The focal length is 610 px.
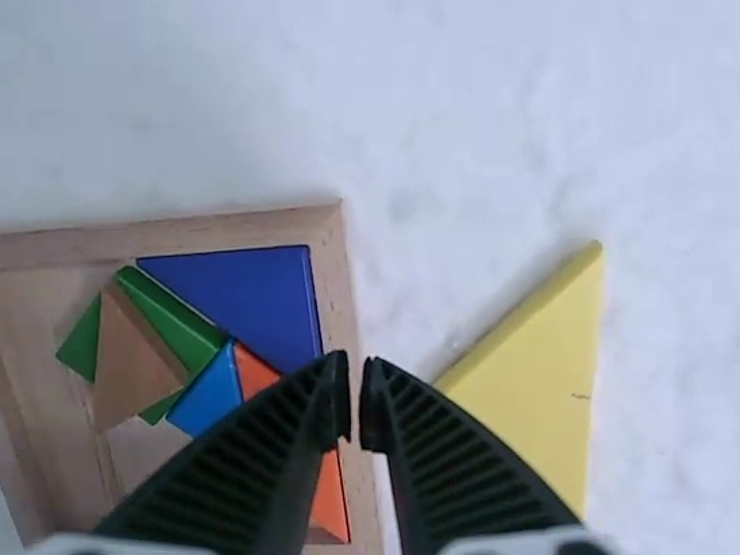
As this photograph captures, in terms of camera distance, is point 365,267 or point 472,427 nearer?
point 472,427

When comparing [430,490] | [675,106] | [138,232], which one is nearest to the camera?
[430,490]

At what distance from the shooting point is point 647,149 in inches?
6.07

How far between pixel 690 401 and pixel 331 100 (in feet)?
0.434

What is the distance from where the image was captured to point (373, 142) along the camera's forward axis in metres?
0.158

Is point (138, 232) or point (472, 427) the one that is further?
point (138, 232)

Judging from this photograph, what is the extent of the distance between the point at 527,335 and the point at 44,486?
0.171 m

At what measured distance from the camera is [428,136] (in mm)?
157

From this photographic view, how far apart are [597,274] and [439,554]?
0.346 ft

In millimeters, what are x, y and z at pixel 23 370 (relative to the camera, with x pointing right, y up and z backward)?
(-111, -30, -196)

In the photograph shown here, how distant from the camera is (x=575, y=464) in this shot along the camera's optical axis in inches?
7.33

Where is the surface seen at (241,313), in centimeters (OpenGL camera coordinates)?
(-3.6, -1.0, -17.3)

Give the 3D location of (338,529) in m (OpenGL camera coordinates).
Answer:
(-0.011, -0.085, -0.208)

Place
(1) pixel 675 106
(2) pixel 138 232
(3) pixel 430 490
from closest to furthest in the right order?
(3) pixel 430 490 → (1) pixel 675 106 → (2) pixel 138 232

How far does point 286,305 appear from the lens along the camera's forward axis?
17.1cm

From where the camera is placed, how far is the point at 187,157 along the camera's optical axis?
0.167 m

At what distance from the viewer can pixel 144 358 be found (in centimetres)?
17.5

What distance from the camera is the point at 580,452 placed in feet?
0.604

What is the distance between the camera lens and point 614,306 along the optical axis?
171 millimetres

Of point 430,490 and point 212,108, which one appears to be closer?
point 430,490

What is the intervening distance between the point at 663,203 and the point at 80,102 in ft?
0.512

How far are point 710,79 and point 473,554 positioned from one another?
0.416 ft
